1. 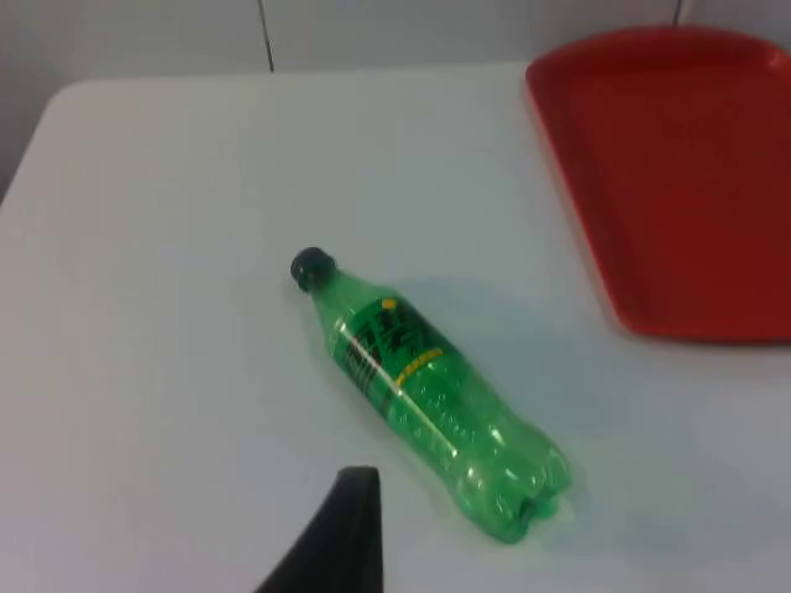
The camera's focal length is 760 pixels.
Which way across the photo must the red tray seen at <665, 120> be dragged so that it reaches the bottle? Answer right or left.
Left.
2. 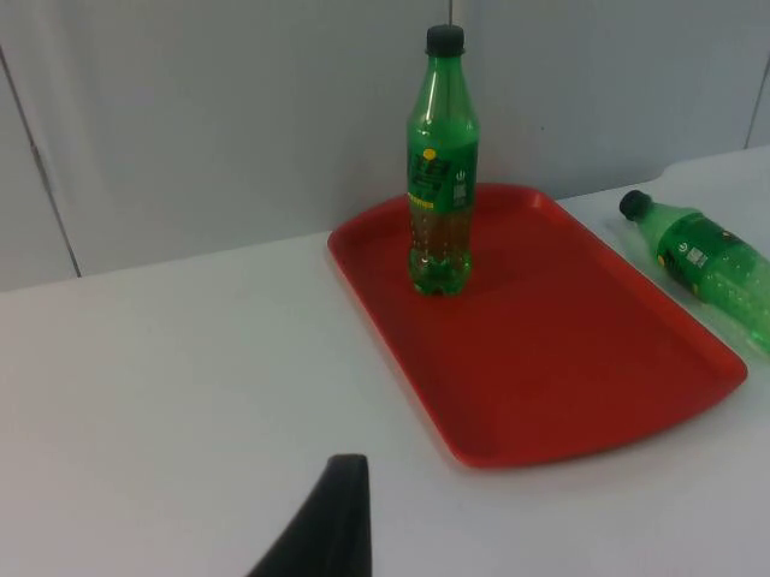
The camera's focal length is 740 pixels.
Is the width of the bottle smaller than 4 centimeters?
No.
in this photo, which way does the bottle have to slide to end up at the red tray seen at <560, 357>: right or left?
Right.
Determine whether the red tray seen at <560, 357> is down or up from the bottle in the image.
Down.
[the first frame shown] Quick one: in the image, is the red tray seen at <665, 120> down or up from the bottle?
Up.
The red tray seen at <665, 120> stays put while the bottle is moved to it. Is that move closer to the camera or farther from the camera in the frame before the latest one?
Farther.
